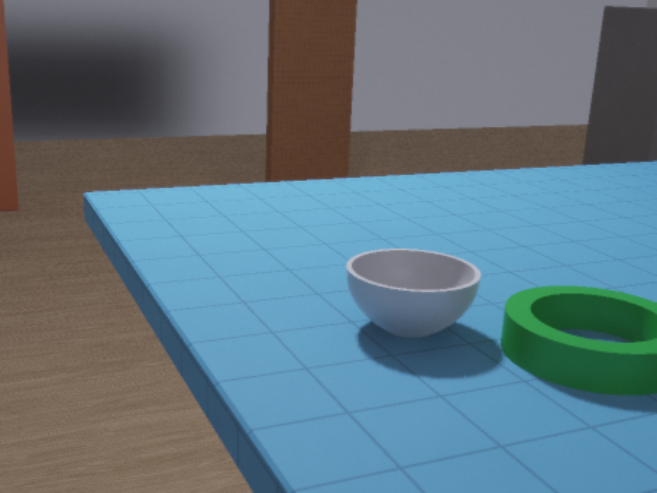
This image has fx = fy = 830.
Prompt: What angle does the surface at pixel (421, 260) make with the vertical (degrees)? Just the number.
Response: 6

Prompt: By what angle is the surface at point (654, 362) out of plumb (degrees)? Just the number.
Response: 0

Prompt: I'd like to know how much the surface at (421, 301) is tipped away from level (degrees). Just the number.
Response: 84

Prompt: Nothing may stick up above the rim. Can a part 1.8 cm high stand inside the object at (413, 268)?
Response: Yes

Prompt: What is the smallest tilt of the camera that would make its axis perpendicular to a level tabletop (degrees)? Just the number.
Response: 73

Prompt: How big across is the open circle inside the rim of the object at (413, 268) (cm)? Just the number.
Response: 7.5

